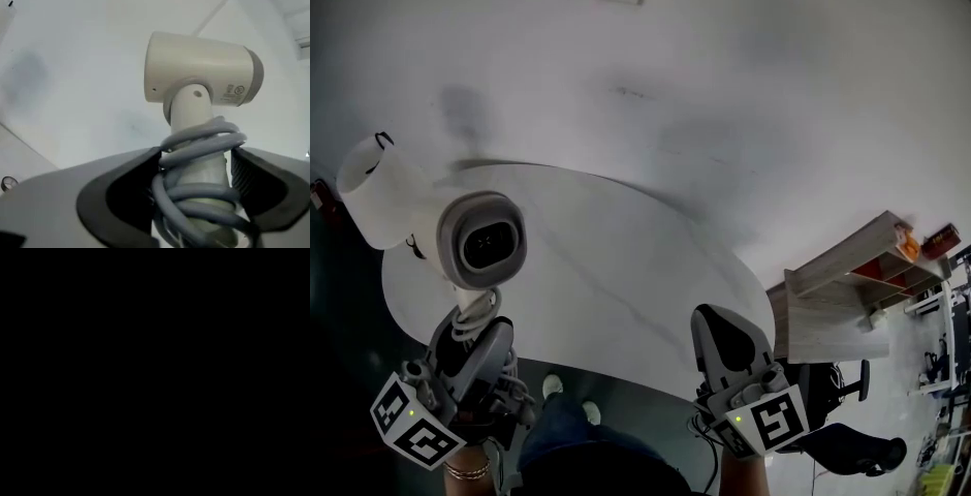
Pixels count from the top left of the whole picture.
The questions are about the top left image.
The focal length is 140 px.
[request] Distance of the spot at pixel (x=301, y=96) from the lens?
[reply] approx. 0.986 meters
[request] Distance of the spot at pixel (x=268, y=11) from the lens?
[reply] approx. 0.706 meters
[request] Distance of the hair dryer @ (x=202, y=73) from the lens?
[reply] approx. 0.114 meters
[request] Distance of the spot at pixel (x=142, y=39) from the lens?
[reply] approx. 0.552 meters
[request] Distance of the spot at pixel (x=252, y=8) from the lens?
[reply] approx. 0.662 meters
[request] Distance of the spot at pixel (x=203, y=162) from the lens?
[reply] approx. 0.104 meters
